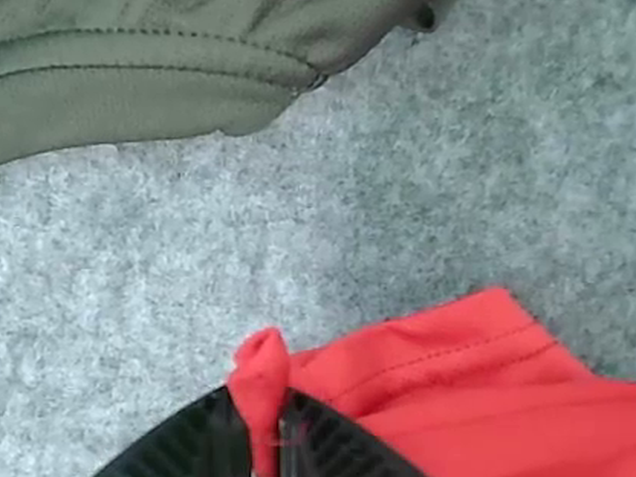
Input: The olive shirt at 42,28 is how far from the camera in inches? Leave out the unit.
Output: 6.2
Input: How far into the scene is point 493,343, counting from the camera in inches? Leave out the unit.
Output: 6.9
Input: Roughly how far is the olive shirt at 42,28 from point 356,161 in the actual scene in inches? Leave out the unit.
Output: 3.1
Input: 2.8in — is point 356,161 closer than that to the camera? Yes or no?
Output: no
